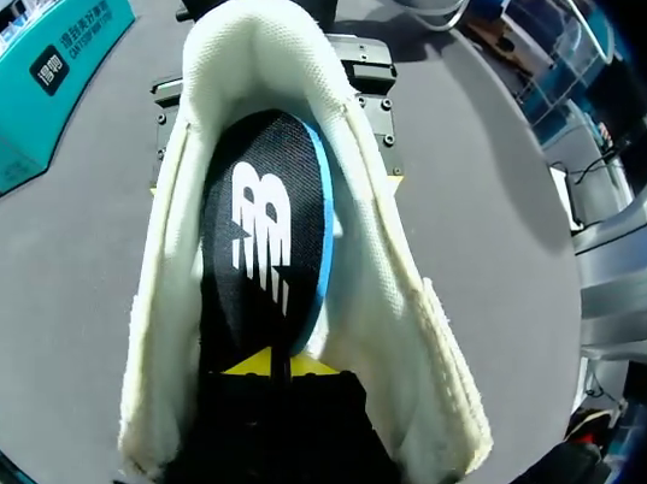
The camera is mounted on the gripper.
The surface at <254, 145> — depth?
Depth: 9.4 cm.
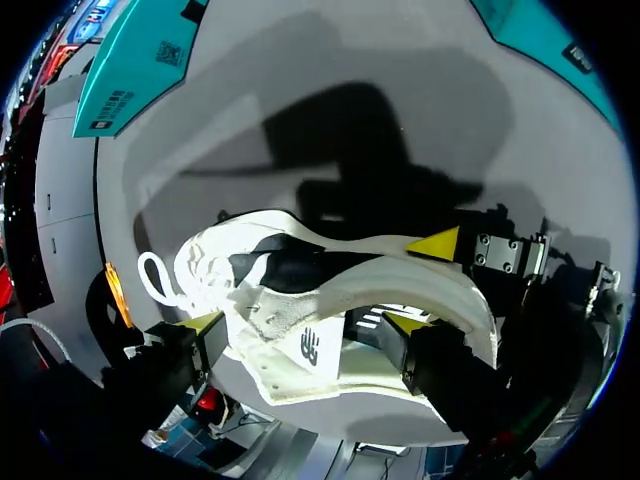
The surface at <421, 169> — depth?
Depth: 14.4 cm.
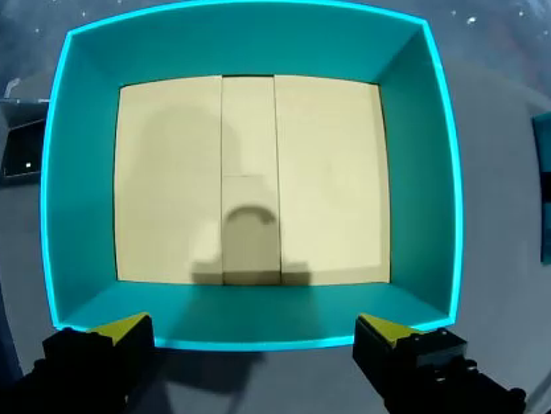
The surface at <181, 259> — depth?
Depth: 32.3 cm.
